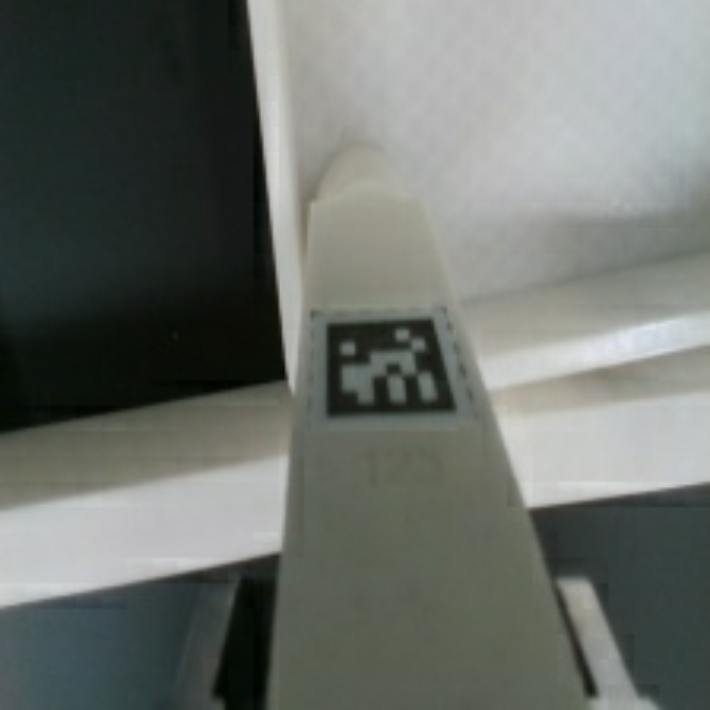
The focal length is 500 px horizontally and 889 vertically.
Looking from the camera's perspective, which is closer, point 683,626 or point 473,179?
point 473,179

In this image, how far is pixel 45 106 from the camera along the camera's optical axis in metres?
0.152

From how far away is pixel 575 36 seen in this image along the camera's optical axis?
0.158 meters

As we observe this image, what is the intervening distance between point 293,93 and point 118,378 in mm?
83

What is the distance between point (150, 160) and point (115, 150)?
0.010 meters

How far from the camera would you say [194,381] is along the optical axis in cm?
17.7

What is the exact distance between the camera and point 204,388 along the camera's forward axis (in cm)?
17.8

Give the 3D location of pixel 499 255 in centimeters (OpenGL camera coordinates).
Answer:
(4.8, 1.8, -17.3)

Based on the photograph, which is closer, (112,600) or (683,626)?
(112,600)

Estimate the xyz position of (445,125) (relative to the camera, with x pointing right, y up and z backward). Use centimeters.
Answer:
(2.7, 4.1, -16.1)

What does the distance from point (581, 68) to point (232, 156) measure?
11.2 cm

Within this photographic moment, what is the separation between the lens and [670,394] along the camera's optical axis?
163 mm

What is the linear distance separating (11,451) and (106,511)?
0.042 metres

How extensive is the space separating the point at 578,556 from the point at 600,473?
4.8cm

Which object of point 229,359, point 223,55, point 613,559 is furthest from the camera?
point 613,559

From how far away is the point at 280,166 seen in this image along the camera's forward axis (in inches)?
5.33

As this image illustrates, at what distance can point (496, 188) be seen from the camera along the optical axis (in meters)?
0.168

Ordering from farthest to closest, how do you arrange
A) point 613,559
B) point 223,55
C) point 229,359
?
point 613,559 → point 229,359 → point 223,55

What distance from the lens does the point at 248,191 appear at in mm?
163

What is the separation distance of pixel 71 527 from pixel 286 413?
0.225ft

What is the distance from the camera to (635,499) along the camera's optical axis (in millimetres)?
204

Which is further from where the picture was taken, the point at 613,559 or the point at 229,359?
the point at 613,559

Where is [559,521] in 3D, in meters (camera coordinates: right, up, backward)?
(0.081, -0.039, -0.203)
